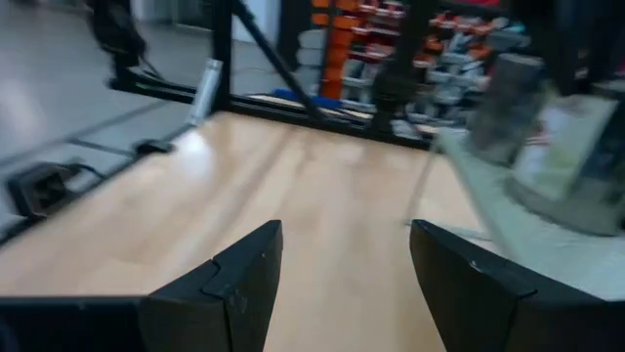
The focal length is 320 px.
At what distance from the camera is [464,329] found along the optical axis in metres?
0.07

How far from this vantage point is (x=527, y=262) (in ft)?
0.56

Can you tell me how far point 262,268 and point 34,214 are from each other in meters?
0.37

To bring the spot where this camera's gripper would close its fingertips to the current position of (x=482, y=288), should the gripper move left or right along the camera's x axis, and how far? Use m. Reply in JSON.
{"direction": "right", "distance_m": 0.026}

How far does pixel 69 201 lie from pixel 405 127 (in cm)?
61.7

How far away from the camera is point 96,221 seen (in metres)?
0.35

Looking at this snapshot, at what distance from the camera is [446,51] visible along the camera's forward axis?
201.3cm

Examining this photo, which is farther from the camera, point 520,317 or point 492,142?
point 492,142

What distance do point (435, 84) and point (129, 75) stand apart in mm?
1924

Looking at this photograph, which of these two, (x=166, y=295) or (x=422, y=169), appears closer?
(x=166, y=295)

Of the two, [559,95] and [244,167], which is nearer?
[559,95]

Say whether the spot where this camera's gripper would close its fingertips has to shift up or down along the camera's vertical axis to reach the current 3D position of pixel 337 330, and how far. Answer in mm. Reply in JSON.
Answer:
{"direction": "down", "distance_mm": 114}

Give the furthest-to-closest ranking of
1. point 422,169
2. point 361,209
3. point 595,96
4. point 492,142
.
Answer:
point 422,169
point 361,209
point 492,142
point 595,96

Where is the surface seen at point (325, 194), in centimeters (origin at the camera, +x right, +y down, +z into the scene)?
(1.8, 2.4, 46.7)

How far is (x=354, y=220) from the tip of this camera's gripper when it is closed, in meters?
0.32

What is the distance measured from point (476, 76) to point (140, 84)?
2.02m

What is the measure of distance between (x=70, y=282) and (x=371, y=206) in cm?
35.2

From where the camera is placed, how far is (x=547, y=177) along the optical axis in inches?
7.99

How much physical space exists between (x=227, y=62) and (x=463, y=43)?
1.84 meters

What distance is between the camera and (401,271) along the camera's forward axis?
0.35 m

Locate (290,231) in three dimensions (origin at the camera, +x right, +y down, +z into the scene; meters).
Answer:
(-0.028, 0.064, 0.382)

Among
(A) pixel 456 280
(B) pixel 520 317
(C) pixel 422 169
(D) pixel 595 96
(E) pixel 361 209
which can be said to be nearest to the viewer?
(B) pixel 520 317

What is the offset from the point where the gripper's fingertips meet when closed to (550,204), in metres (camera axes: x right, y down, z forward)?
(0.143, -0.001, 0.095)

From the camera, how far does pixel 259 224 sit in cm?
38.5

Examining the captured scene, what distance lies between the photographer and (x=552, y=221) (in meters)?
0.21

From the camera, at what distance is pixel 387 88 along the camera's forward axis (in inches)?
25.07

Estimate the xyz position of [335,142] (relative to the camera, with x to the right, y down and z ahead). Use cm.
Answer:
(4.4, -7.3, 64.9)
